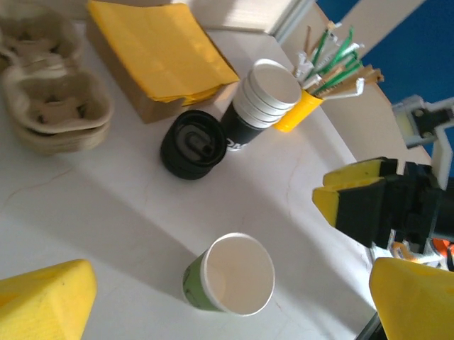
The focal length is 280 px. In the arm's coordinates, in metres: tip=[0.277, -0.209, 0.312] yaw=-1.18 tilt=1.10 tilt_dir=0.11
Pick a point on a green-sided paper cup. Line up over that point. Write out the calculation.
Green-sided paper cup: pixel (230, 280)
Where the gripper would land: (107, 327)
Offset right in the image ~ 0.141 m
Offset up in the image ~ 0.059 m
Image right, in the arm's axes = (cos(yaw), sin(yaw)) = (cos(-1.18), sin(-1.18)) = (0.381, -0.925)
Image up, in the arm's axes = (-sin(yaw), cos(yaw)) = (0.925, 0.381)
Move = offset right * image right + offset up * image up = 0.141 * (0.381, -0.925) + 0.059 * (0.925, 0.381) = (0.108, -0.108) m
New position = tip + move = (0.277, -0.209) + (0.108, -0.108) = (0.385, -0.317) m
Distance to move = sqrt(0.108**2 + (-0.108)**2) = 0.153 m
Already lined up (within 0.02 m)? 0.153 >= 0.02, so no
